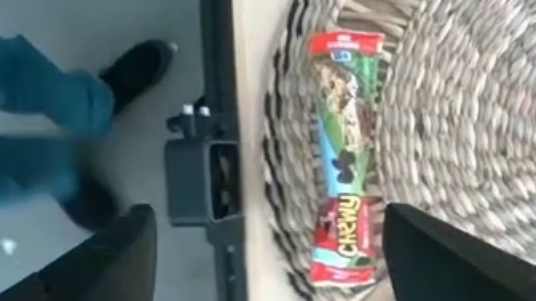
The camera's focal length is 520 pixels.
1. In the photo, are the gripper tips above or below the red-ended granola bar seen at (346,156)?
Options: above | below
below
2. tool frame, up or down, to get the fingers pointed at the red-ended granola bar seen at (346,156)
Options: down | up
down
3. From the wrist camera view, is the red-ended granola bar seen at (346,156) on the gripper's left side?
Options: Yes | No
No
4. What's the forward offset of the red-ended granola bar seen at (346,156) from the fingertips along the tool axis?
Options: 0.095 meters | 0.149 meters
0.149 meters
